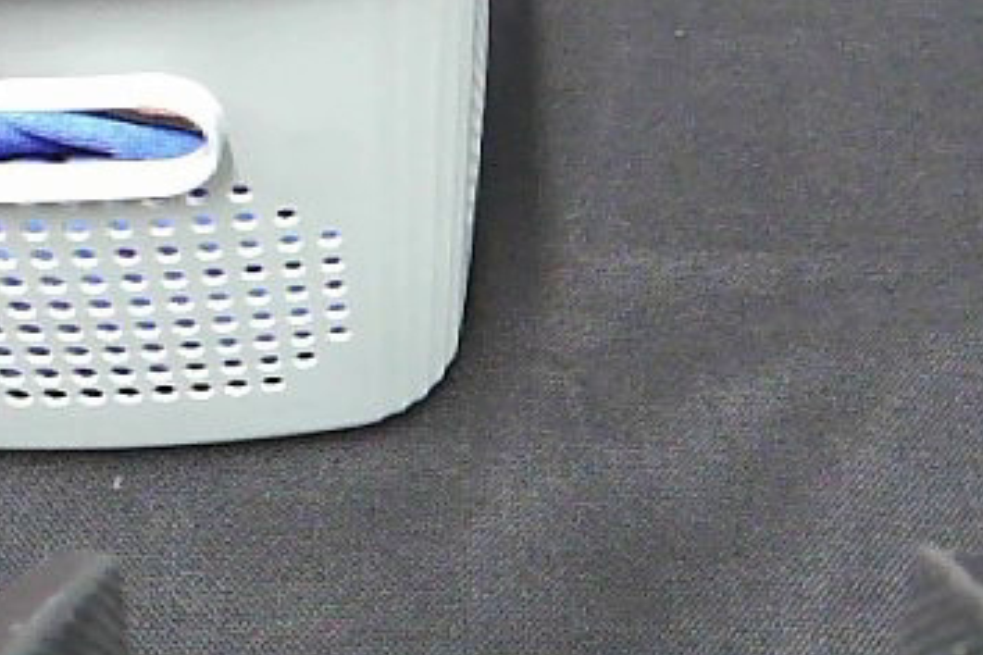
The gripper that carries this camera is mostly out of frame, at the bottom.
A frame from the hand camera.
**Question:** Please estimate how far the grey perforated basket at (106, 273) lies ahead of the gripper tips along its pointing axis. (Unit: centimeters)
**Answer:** 23.2

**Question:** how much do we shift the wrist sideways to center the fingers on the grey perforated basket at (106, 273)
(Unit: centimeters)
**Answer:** 10.1 left

